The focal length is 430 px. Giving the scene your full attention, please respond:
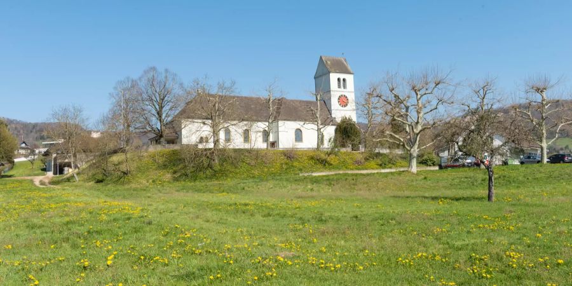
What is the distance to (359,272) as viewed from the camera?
9.21m

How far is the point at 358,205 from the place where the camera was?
73.9 feet

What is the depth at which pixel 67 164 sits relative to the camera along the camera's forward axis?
76.0m

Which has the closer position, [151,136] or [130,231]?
[130,231]

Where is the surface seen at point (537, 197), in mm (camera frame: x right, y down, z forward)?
(13382, 2927, 22719)

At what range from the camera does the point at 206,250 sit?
1120cm

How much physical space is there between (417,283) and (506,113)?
1860 inches

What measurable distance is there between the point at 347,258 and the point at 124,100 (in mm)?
57125

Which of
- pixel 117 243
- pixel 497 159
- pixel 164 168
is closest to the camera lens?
pixel 117 243

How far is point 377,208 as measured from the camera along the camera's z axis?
20.8 metres

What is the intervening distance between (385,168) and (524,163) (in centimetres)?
2054

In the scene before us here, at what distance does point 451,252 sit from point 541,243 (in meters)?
2.54

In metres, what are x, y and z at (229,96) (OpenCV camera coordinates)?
(-8.30, -6.82, 62.28)

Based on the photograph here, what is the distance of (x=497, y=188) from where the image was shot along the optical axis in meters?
30.0

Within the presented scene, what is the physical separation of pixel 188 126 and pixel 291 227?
48422 millimetres

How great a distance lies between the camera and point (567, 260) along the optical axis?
378 inches

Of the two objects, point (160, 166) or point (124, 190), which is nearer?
point (124, 190)

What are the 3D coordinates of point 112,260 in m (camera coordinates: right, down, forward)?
(-4.16, 2.81, 10.22)

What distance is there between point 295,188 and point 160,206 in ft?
52.2

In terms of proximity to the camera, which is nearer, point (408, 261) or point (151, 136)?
point (408, 261)

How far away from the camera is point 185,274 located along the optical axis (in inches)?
355

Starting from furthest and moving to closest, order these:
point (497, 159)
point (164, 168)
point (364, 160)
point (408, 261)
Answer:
point (364, 160) → point (164, 168) → point (497, 159) → point (408, 261)

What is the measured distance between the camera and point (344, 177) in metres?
40.0
